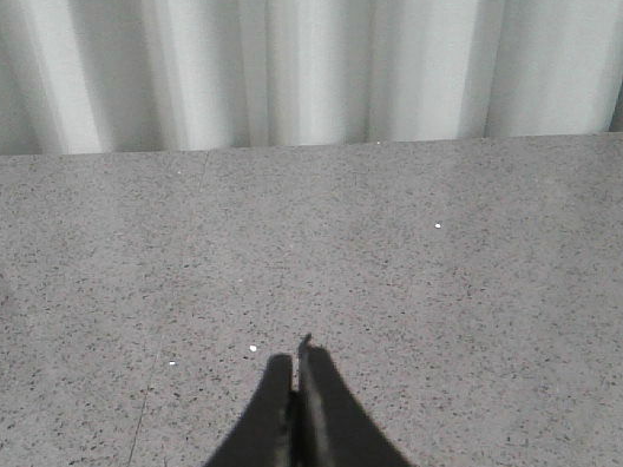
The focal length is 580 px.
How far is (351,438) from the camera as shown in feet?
0.266

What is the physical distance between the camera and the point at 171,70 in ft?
1.998

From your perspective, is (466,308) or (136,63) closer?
(466,308)

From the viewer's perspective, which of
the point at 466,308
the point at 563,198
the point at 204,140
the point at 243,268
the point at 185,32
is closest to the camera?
the point at 466,308

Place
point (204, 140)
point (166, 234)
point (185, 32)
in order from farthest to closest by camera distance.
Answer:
point (204, 140) → point (185, 32) → point (166, 234)

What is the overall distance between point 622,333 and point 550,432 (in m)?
0.107

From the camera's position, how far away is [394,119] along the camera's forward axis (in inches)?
26.32

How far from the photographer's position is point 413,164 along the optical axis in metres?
0.605

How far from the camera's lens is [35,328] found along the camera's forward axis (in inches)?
16.07

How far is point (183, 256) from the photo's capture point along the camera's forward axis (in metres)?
0.477

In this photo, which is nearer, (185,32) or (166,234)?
(166,234)

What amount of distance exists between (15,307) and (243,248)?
0.585 feet

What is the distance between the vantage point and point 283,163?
0.611 meters

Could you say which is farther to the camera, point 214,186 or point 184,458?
point 214,186

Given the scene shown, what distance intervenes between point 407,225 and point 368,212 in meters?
0.039

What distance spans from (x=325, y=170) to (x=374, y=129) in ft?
0.378

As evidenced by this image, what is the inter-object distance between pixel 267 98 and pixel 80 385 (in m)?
0.385

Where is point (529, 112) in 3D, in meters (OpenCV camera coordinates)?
(0.247, -0.138, 0.676)

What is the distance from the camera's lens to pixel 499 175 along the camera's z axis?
0.583m

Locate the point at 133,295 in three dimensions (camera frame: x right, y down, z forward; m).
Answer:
(-0.135, 0.047, 0.437)

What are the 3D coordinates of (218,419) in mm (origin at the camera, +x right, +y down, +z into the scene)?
(-55, 110, 343)

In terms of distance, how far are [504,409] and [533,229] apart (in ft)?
0.667

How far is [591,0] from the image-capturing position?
0.598 metres
